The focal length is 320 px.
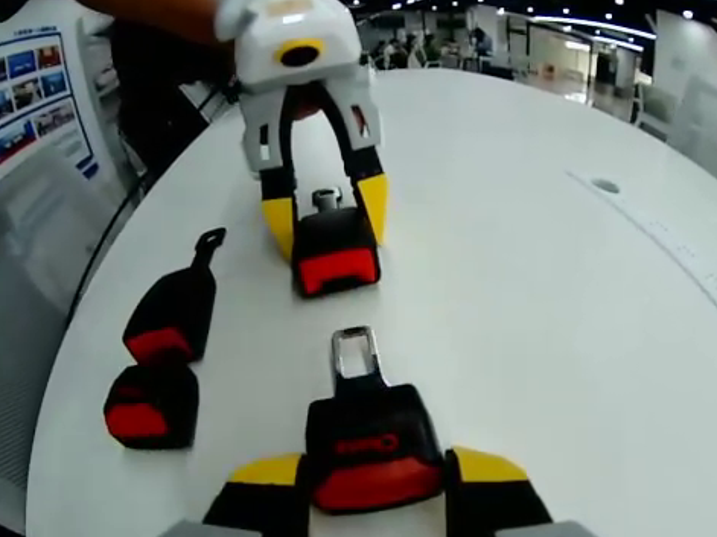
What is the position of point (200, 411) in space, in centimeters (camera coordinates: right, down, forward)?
(-8.5, 7.3, 14.4)

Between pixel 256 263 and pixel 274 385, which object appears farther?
pixel 256 263

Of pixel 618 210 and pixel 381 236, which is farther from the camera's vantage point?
pixel 618 210

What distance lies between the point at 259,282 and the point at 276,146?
0.094 m

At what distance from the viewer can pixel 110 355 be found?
18.3cm

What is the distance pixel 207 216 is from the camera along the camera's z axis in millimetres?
323

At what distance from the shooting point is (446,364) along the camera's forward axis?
15.0 centimetres

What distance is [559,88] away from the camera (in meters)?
3.924

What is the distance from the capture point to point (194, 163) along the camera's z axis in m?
0.530

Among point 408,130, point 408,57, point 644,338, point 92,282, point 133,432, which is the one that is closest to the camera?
point 133,432

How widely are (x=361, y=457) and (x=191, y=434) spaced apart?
0.090 metres

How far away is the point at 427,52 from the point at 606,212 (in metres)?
5.750

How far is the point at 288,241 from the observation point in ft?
0.704

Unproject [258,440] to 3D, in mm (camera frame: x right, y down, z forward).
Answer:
(-48, 79, 130)

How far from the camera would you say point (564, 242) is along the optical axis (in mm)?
215

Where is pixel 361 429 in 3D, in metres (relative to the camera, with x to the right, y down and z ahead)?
(0.001, 0.059, 0.107)

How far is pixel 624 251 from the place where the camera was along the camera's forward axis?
20.0 centimetres

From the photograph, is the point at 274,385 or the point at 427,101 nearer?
the point at 274,385

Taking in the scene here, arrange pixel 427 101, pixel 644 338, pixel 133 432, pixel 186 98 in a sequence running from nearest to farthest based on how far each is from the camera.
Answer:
pixel 133 432 < pixel 644 338 < pixel 427 101 < pixel 186 98

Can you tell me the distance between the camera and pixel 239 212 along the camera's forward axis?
1.031 ft

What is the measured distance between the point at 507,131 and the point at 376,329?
0.438 m

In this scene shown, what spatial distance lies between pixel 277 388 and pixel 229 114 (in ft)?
3.586

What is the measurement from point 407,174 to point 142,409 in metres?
0.309
